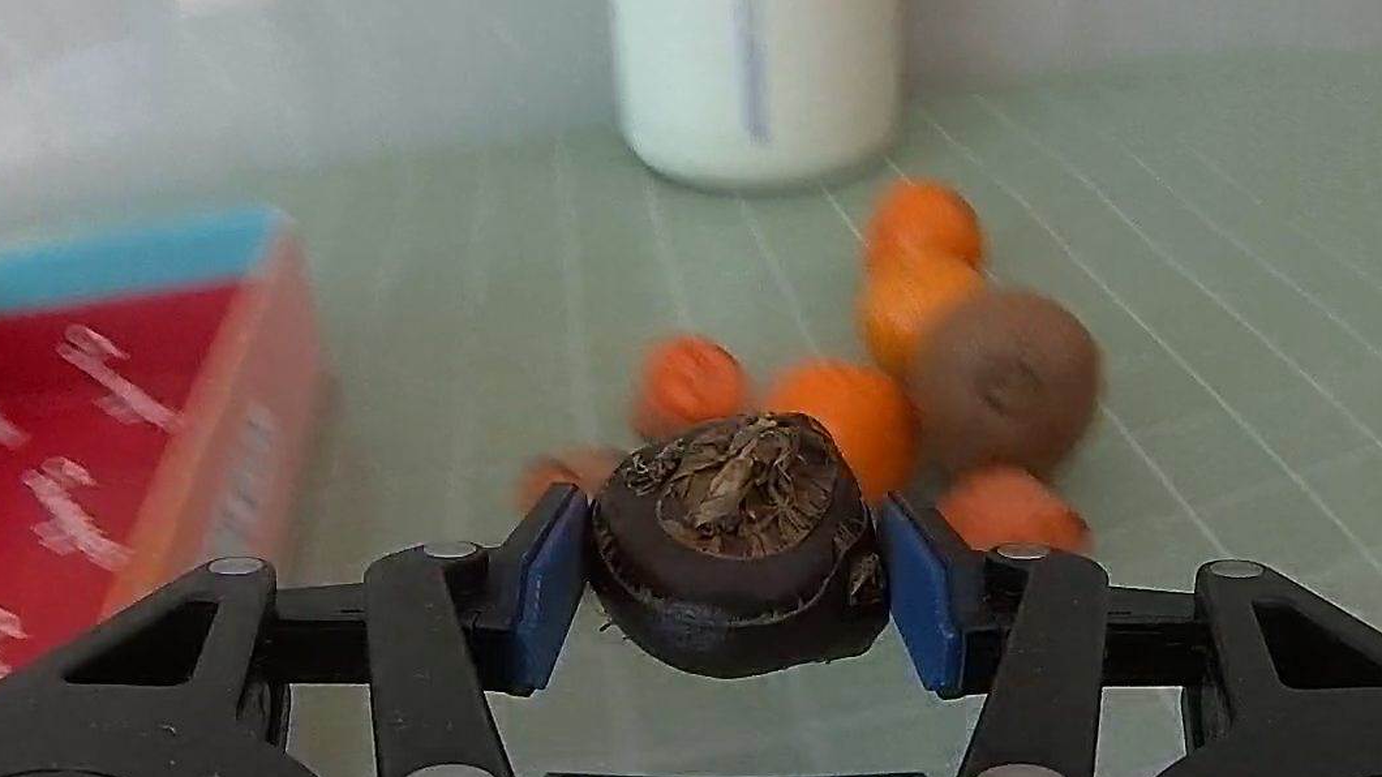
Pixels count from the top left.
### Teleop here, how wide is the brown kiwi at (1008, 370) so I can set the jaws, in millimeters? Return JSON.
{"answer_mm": 45}

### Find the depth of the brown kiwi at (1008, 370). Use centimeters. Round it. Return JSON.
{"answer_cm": 21}

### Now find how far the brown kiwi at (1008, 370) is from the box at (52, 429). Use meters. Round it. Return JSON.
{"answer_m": 0.31}

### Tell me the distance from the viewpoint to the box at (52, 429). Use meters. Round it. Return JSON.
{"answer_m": 0.28}

